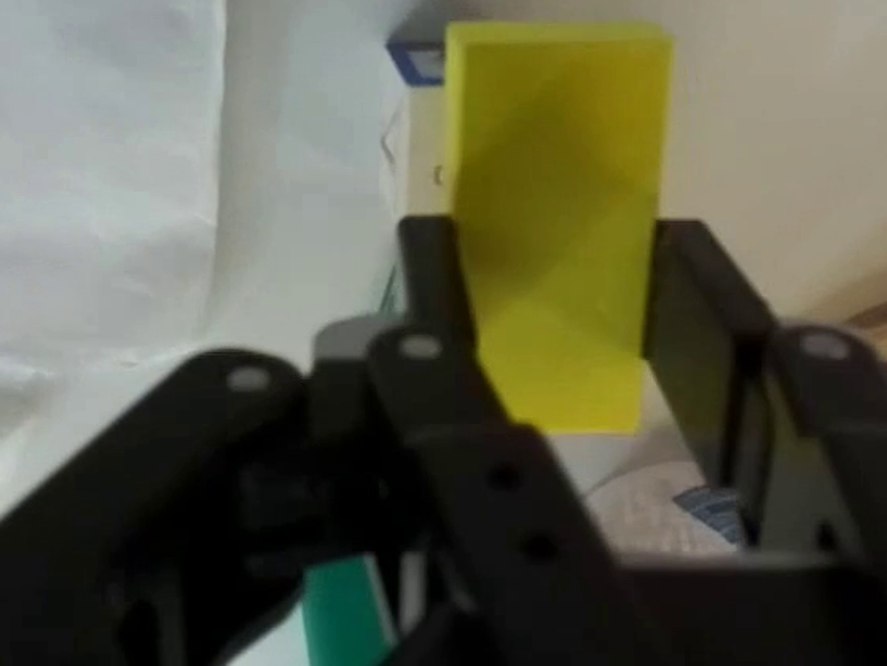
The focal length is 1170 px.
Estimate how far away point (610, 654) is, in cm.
7.5
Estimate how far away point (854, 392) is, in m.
0.117
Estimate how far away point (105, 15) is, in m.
0.221
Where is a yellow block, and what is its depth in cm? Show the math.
Location: (558, 88)
Opposite edges: (553, 431), (558, 24)
Apparent span = sqrt((558 - 553)^2 + (431 - 24)^2) = 407 px
Real span: about 6.0 cm
Depth = focal length * real span / apparent span = 1170 * 6.0 / 407 = 17.2 cm
